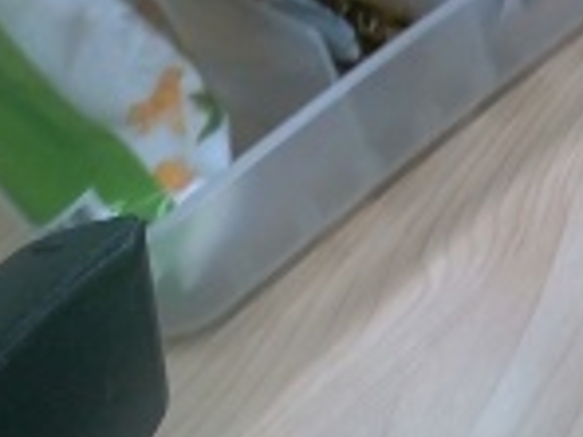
The distance separating the surface at 17,64 and the surface at 348,210 is roughly 9.7 cm.
Looking through the camera, the surface at 17,64 is about 23.5 cm away.
The camera depth at the surface at 124,49 is 23.4 cm.
Measured from the camera, the surface at 163,92 is 23.5 cm away.
Comparing the surface at 565,372 and the surface at 321,175, the more distant object is the surface at 321,175.
